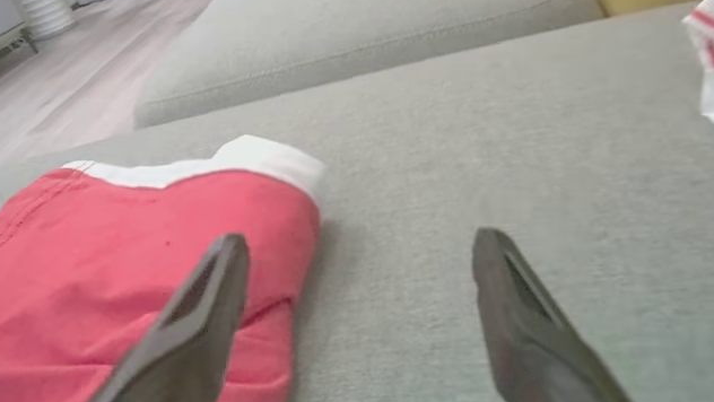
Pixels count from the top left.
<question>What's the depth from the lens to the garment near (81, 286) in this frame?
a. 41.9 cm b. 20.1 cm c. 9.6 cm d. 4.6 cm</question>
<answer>b</answer>
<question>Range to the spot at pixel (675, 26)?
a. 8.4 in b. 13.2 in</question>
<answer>b</answer>
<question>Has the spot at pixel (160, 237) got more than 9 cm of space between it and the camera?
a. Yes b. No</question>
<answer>a</answer>
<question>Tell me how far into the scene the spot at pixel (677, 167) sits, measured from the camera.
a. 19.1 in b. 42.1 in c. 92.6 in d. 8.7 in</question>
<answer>d</answer>
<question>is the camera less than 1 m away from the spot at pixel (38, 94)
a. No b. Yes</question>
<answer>a</answer>
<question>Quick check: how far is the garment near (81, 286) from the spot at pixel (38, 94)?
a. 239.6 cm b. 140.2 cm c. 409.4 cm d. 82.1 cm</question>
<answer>a</answer>
